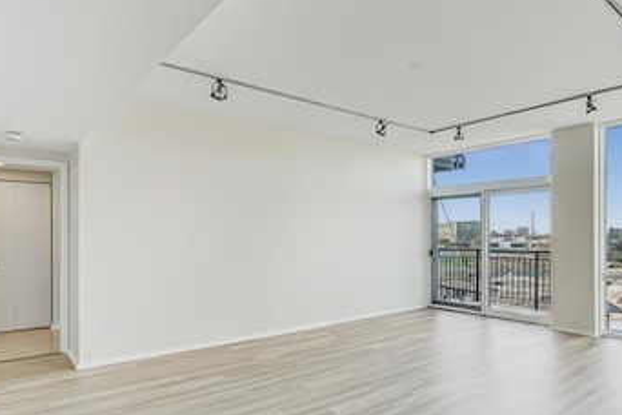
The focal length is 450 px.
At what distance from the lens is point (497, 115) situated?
5.04m

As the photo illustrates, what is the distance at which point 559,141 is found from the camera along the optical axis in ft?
18.0

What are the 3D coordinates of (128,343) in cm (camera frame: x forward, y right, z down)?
(497, -177, 143)

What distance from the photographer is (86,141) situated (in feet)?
16.4

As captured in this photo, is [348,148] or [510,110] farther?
[348,148]

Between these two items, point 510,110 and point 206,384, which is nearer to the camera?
point 206,384

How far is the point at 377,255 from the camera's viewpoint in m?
6.95

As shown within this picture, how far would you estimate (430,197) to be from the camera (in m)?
7.64

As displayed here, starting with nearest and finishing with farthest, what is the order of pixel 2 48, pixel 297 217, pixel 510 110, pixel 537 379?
pixel 2 48 < pixel 537 379 < pixel 510 110 < pixel 297 217

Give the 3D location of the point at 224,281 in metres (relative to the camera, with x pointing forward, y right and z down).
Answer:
(5.57, -0.93, 0.91)

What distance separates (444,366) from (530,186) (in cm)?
332

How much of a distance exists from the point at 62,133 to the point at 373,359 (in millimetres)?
3484

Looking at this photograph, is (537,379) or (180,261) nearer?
(537,379)

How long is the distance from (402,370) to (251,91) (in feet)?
9.84

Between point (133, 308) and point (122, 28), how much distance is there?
3303 mm

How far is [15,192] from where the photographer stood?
7.27 meters

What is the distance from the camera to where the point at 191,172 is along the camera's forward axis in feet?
17.9

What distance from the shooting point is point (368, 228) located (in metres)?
6.89

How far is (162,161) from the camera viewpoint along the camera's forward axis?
17.5ft

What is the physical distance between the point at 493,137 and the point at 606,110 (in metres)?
1.70

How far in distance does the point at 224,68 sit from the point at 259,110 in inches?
48.7

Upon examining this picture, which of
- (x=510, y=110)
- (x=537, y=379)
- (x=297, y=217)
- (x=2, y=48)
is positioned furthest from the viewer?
(x=297, y=217)

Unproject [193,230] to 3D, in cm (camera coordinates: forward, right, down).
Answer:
(543, -120, 30)
